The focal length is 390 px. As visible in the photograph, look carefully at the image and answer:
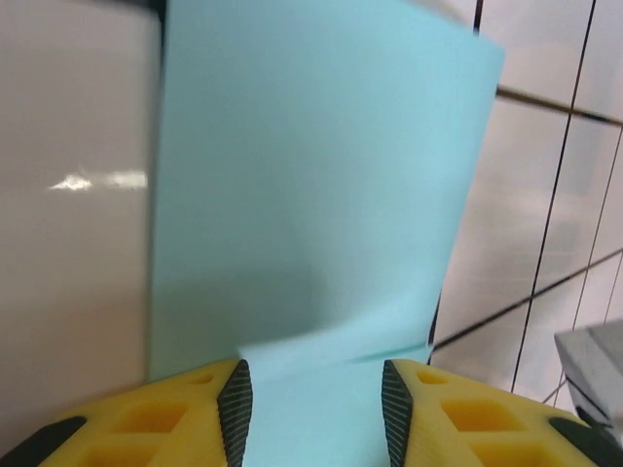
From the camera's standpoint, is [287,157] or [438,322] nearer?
[287,157]

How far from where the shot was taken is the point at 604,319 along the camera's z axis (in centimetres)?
35.7

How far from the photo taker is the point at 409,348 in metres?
0.141

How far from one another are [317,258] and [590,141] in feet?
0.679

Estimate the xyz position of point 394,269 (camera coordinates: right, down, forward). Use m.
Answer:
(0.028, 0.011, 0.125)

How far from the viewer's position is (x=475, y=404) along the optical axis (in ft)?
0.227

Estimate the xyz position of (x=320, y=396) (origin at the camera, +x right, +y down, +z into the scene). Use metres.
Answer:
(0.003, 0.048, 0.115)

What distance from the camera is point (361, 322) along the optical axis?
120mm

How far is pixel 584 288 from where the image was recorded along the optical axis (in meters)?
0.283

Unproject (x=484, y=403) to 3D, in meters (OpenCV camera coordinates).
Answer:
(0.031, 0.030, 0.069)

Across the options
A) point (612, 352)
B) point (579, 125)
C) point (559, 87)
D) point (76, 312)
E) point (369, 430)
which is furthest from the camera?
point (579, 125)

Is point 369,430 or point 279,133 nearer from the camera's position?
point 279,133

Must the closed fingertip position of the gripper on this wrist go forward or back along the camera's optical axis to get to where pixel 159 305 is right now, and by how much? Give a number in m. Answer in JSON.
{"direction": "back", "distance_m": 0.017}

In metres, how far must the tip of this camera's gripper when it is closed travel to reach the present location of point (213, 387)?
0.028

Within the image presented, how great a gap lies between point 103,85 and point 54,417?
0.194 feet

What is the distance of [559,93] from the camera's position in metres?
0.177

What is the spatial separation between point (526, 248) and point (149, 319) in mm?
184

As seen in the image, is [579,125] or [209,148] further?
[579,125]

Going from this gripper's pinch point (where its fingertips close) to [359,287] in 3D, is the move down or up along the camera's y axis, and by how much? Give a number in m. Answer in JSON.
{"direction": "up", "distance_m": 0.019}

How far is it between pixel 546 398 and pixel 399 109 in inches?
11.12

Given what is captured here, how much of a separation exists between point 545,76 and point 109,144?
17.6 cm

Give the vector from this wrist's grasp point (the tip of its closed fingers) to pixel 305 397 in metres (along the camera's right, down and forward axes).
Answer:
(-0.003, 0.013, 0.017)

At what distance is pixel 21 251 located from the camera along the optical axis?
6.0 cm

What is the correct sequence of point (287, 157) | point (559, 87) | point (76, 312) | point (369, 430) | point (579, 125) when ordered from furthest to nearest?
1. point (579, 125)
2. point (559, 87)
3. point (369, 430)
4. point (287, 157)
5. point (76, 312)

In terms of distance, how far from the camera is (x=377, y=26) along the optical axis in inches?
3.80

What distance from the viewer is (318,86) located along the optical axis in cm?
9.0

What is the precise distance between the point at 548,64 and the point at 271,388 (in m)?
0.171
